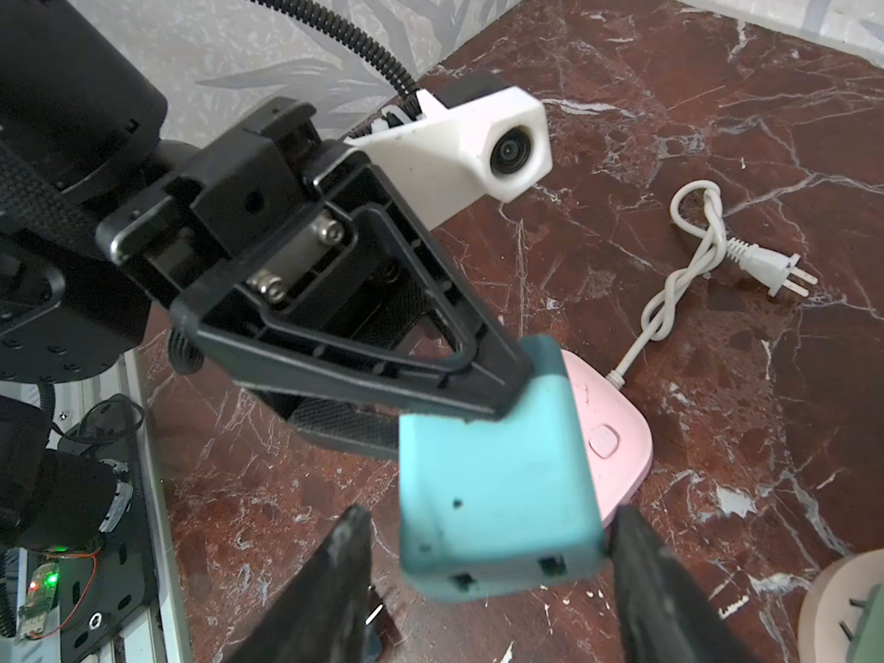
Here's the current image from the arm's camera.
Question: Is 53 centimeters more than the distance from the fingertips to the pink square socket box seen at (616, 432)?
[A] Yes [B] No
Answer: A

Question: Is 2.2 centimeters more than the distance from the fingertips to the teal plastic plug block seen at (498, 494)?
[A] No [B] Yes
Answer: B

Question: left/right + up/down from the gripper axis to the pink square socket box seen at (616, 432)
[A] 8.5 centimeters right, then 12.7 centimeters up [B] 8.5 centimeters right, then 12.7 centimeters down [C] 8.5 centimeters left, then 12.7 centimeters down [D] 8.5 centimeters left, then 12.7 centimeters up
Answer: B

